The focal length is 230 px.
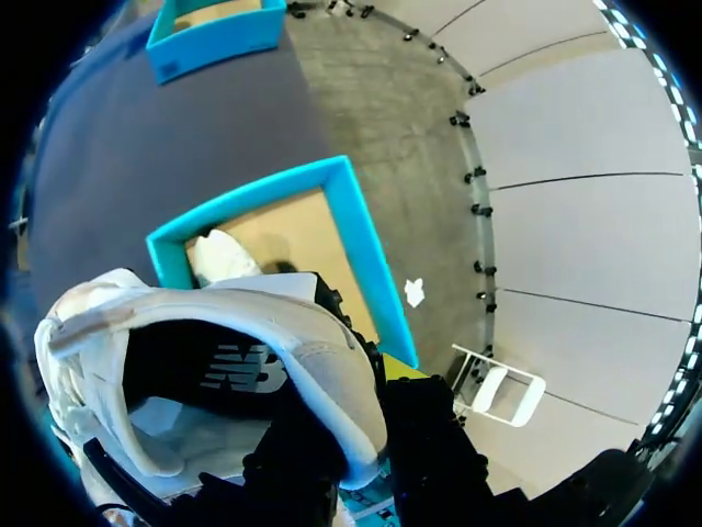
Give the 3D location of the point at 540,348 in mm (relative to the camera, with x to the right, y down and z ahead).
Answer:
(1369, 620, 1371)

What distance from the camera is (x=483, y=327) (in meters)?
1.920

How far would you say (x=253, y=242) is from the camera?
1.240 feet

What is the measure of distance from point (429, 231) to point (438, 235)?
88 millimetres

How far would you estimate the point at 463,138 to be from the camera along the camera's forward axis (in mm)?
1625

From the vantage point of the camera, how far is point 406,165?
4.608 ft

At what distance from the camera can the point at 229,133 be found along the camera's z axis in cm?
33.2

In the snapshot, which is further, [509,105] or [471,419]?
[471,419]

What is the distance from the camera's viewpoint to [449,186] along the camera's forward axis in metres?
1.580

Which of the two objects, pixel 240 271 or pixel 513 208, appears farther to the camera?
pixel 513 208

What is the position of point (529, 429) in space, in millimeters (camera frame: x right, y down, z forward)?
(1360, 1338, 1219)

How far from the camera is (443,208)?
157.1 cm

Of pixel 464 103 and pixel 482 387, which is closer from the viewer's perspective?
pixel 482 387

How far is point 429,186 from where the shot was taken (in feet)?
4.921

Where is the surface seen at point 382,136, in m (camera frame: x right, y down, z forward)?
(0.099, -0.858, 1.311)

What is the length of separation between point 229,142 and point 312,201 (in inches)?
8.35

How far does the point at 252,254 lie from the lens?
0.380 meters

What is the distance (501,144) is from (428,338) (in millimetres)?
1612

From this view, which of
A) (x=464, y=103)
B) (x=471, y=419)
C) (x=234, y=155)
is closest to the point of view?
(x=234, y=155)

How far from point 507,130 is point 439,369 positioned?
1983mm

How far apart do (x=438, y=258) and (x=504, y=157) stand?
0.979m

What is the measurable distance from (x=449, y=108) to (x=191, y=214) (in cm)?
209.5

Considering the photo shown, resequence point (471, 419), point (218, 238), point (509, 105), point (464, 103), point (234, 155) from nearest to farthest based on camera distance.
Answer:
point (218, 238)
point (234, 155)
point (509, 105)
point (464, 103)
point (471, 419)
